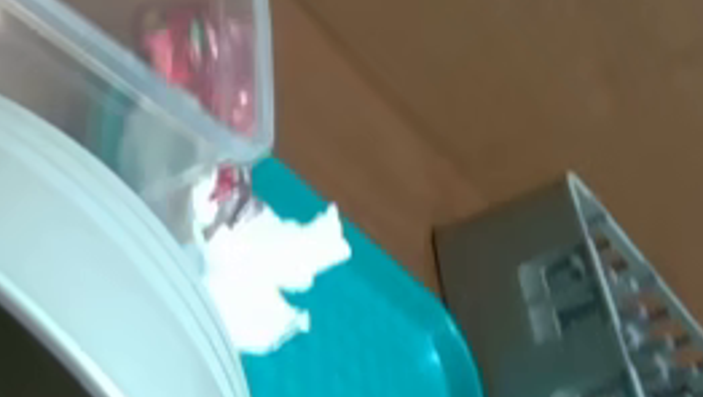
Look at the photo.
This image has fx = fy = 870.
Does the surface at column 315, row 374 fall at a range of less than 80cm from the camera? Yes
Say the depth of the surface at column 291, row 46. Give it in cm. About 59.1cm from the camera.
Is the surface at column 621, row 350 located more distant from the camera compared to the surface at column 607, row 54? No
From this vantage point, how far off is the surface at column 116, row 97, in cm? The depth is 22.8cm.
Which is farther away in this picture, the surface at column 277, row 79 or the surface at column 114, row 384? The surface at column 277, row 79 is further away.
